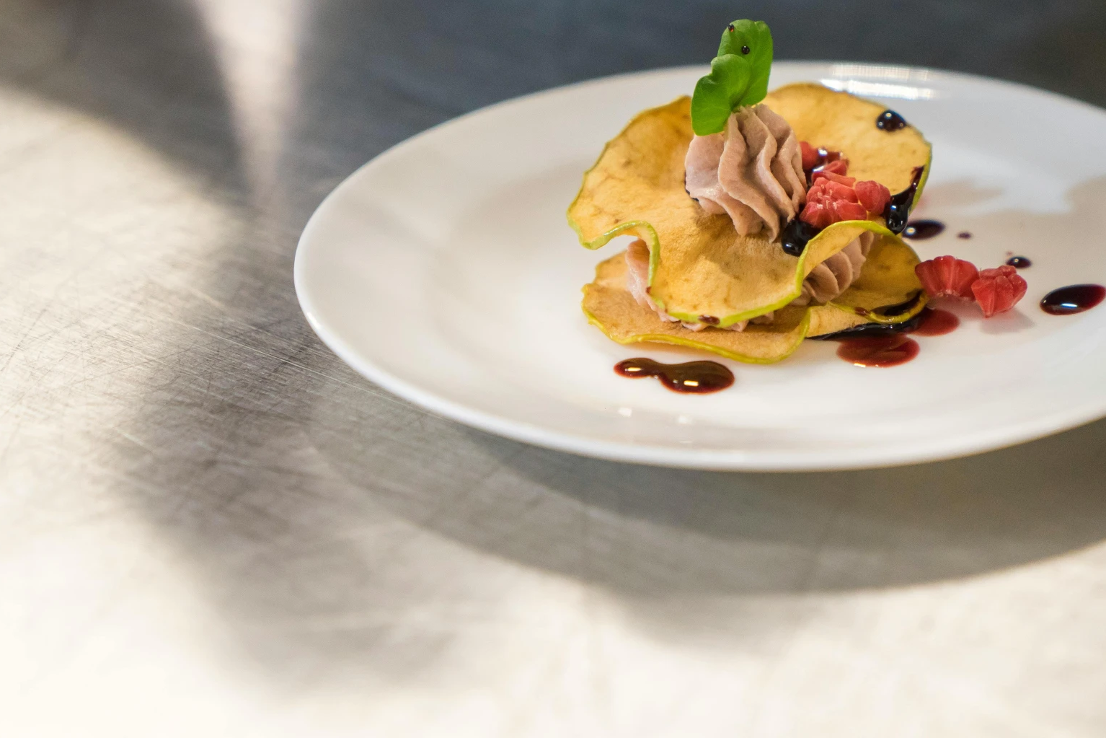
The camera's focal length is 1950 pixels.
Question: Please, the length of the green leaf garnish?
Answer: 3.2 cm

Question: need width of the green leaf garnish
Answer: 1.6 cm

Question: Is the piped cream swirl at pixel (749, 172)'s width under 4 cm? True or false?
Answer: true

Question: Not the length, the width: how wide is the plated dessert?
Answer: 8.8 cm

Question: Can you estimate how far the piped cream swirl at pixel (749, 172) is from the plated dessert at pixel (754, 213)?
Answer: 1.0 cm

